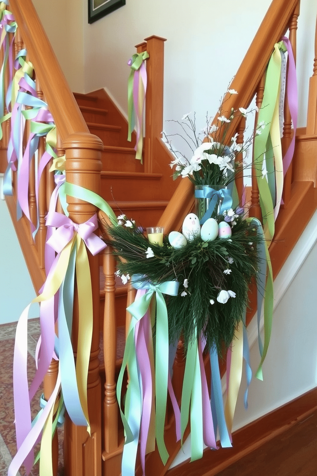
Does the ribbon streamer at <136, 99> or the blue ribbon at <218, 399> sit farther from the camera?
The ribbon streamer
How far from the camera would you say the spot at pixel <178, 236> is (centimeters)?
133.0cm
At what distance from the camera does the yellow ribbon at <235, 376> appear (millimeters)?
1534mm
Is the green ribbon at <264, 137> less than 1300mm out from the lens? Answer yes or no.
No
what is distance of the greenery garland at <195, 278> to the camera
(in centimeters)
133.5cm
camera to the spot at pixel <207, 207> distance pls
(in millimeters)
1417mm
